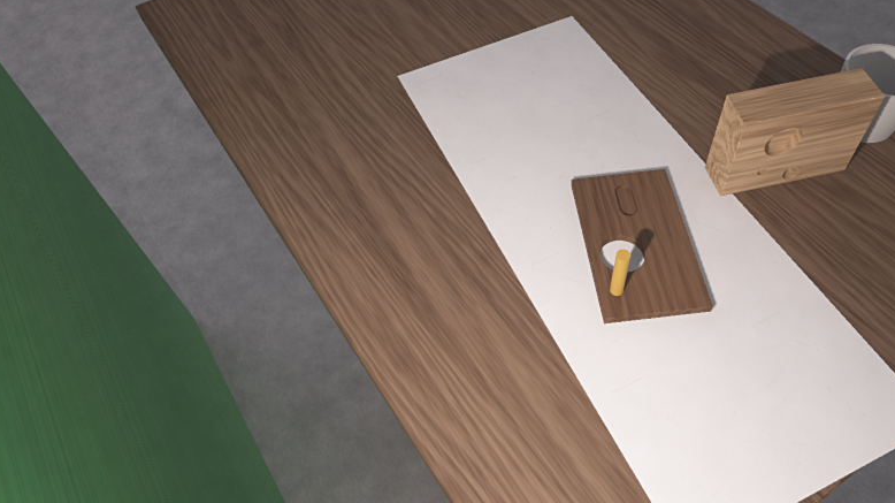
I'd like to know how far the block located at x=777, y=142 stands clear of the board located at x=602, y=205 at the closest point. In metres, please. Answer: 0.049
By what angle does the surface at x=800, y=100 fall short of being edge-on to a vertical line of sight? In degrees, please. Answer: 90
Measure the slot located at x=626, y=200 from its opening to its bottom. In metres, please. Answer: 0.005
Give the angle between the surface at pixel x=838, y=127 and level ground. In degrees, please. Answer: 90
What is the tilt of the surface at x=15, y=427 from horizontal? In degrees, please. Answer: 90
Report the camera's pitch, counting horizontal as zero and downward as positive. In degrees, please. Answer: 55
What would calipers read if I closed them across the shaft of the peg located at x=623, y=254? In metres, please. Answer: 0.013
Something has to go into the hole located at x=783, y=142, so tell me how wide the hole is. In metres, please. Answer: 0.040
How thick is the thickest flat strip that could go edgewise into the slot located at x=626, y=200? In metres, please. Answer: 0.019
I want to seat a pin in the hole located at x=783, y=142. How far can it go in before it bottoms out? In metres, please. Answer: 0.013
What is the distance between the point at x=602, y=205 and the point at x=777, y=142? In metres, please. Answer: 0.196
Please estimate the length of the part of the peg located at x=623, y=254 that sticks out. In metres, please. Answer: 0.063
